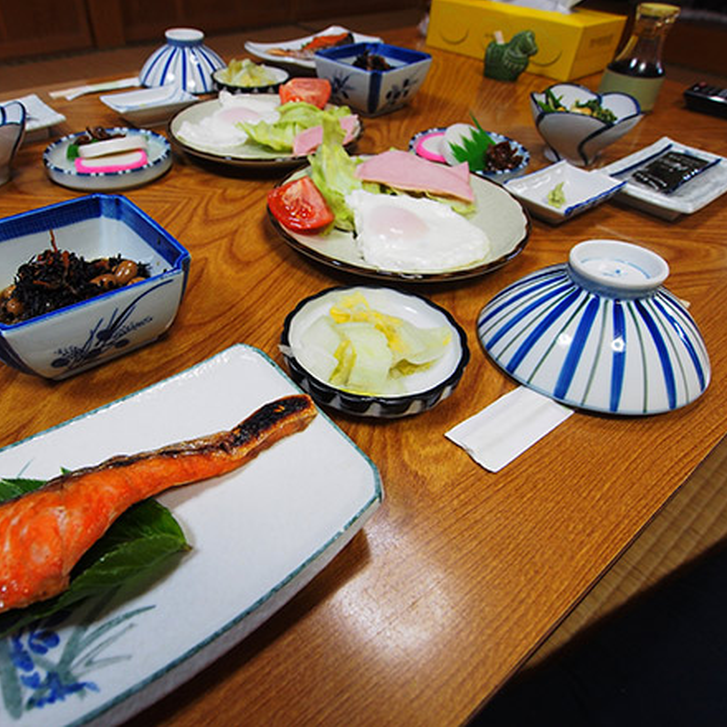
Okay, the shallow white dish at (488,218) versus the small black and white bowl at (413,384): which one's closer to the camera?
small black and white bowl
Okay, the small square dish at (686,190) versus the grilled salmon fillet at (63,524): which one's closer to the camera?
grilled salmon fillet
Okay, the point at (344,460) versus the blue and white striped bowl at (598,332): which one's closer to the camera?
point at (344,460)
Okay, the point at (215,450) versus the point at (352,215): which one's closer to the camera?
point at (215,450)
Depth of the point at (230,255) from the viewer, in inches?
17.1
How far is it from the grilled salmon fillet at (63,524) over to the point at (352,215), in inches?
11.0
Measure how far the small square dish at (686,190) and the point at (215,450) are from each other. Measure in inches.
18.1
